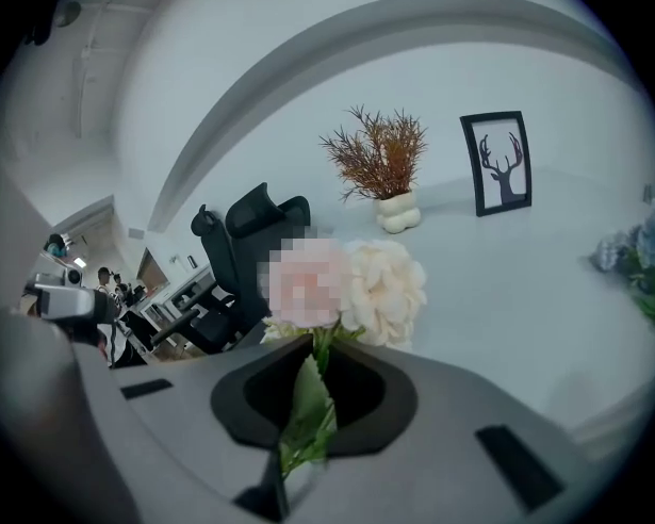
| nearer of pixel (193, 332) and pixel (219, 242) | pixel (193, 332) |
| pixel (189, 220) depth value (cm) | 112 |
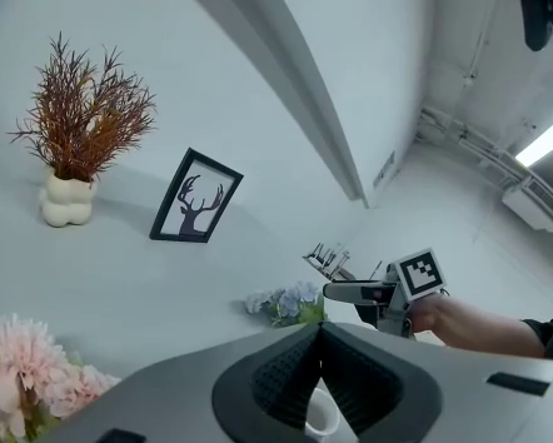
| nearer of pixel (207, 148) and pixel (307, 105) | pixel (207, 148) |
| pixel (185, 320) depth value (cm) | 25 |
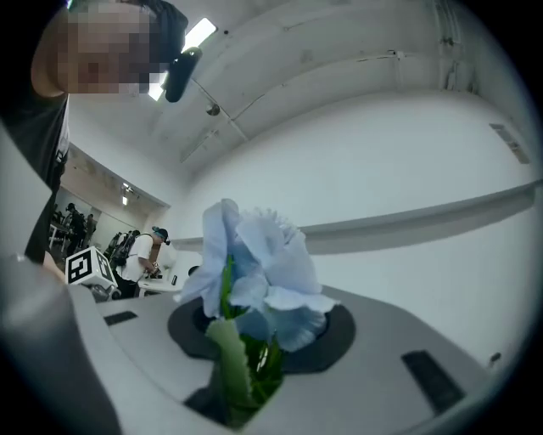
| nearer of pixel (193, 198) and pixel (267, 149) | pixel (267, 149) |
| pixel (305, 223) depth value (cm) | 81 |
